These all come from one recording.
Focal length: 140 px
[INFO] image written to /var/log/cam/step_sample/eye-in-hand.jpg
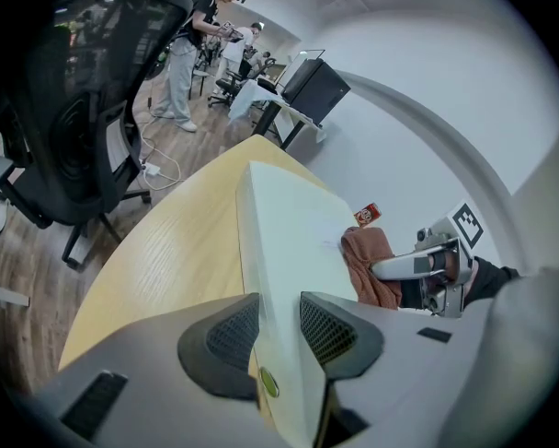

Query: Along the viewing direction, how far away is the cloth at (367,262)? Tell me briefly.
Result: Approximately 16.0 cm.
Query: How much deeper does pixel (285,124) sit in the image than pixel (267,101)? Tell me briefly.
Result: Around 140.3 cm, I think.
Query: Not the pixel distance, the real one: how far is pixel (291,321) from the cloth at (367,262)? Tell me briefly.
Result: Just about 12.1 cm.
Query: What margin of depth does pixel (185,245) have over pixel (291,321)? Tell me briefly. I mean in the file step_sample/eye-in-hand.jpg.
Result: 2.1 cm, approximately.
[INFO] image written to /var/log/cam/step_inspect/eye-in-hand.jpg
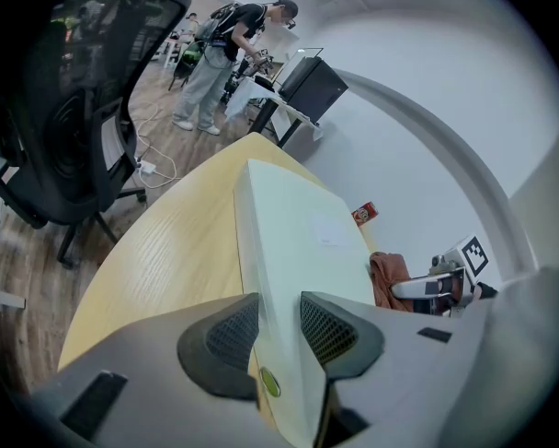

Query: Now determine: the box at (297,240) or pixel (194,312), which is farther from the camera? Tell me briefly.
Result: That's the box at (297,240).
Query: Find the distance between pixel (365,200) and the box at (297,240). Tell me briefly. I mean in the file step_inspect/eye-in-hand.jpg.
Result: I get 107.5 cm.
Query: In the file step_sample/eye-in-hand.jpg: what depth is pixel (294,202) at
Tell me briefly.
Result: That's 17.4 cm.
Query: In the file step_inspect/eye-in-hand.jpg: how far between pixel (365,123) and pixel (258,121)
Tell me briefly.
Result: Around 107.3 cm.
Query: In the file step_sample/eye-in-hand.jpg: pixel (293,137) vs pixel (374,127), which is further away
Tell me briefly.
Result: Pixel (293,137) is the more distant one.
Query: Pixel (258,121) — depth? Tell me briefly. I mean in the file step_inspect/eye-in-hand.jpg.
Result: 127.8 cm or so.
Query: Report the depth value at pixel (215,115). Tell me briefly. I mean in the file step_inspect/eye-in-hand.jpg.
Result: I'd say 168.3 cm.
